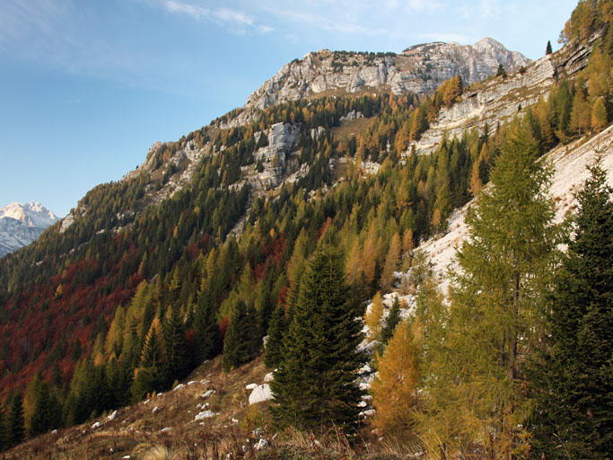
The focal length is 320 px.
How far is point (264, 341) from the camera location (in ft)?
141

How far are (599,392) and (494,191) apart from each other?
6.48 m

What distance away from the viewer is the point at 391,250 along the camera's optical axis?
50215mm

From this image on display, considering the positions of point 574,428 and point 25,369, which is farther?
point 25,369

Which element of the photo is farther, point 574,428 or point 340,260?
point 340,260

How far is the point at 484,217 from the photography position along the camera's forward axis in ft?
36.6

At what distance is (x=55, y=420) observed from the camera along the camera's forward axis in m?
39.3

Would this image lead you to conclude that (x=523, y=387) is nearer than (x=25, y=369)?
Yes

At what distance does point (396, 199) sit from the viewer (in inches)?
2848

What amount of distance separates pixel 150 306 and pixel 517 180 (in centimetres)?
8286

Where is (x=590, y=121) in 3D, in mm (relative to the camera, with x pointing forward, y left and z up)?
(50078, -45270, 17078)

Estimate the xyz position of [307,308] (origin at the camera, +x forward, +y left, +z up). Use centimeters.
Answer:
(1558, -7, -391)

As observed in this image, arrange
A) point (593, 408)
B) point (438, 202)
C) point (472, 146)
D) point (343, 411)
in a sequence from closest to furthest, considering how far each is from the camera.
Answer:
point (593, 408)
point (343, 411)
point (438, 202)
point (472, 146)

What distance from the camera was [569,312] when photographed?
845 centimetres

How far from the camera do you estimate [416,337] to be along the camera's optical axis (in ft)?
70.2

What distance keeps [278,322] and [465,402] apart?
28381 millimetres

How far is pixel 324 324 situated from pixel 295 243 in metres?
57.2

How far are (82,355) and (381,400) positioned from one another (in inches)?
3229

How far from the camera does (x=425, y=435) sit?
444 inches

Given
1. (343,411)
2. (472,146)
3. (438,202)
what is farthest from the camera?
(472,146)

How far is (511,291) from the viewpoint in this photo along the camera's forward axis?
33.7 feet

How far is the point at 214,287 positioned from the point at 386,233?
128ft

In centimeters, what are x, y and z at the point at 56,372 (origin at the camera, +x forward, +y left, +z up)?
(6756, 5220, -2998)
